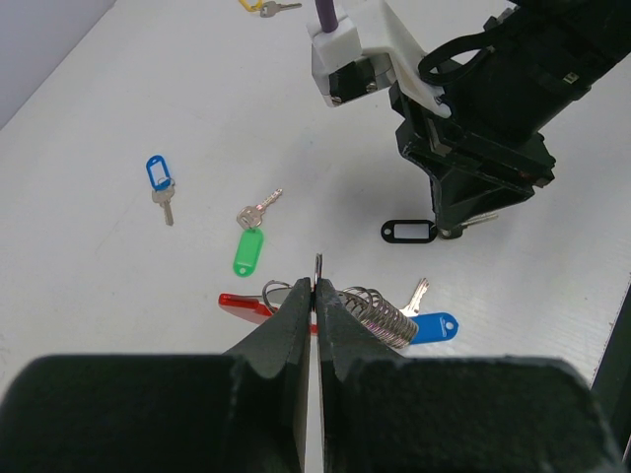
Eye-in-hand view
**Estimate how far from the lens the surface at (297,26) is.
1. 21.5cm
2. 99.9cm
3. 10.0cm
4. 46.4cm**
4. 46.4cm

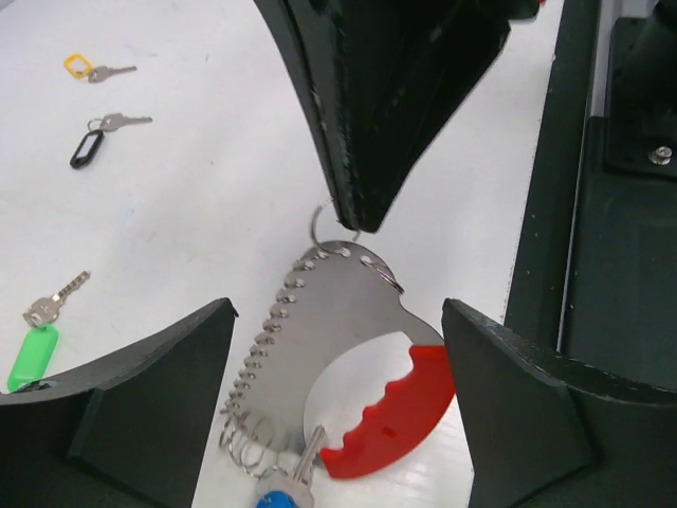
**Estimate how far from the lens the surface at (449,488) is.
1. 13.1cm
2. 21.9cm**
2. 21.9cm

